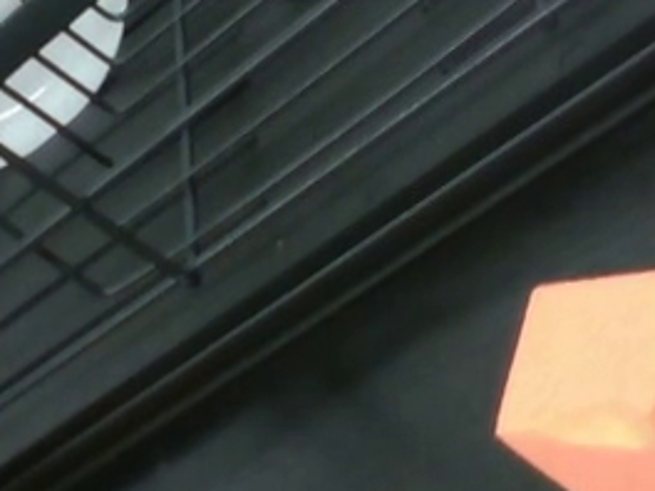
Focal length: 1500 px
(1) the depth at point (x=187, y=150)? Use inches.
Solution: About 21.0 inches.
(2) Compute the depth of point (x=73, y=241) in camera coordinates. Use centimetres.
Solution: About 55.2 centimetres.
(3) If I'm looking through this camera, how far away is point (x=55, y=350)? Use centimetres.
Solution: About 50.6 centimetres.
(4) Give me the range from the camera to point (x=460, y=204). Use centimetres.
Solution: About 43.4 centimetres.
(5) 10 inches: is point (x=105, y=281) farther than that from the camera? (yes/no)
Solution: Yes.
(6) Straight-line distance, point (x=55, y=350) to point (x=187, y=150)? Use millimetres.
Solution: About 86 millimetres.
